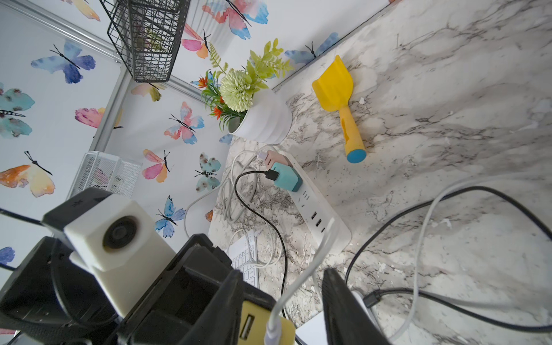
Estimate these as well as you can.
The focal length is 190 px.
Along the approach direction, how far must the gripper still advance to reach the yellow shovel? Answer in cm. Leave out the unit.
32.6
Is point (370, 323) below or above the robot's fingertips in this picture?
below
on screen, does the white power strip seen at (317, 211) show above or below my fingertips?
above
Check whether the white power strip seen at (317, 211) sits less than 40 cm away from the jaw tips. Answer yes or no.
yes
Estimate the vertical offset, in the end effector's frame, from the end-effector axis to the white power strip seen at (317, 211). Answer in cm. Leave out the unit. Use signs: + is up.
-9.0
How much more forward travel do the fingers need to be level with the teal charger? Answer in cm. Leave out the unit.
21.6
